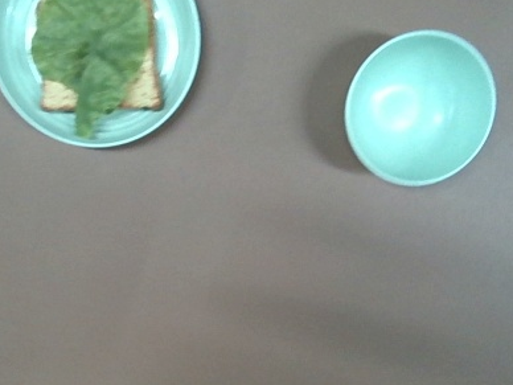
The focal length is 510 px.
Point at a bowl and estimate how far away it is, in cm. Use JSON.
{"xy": [422, 99], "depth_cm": 49.8}
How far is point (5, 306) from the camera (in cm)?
55.9
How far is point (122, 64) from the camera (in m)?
0.472
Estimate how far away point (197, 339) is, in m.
0.567
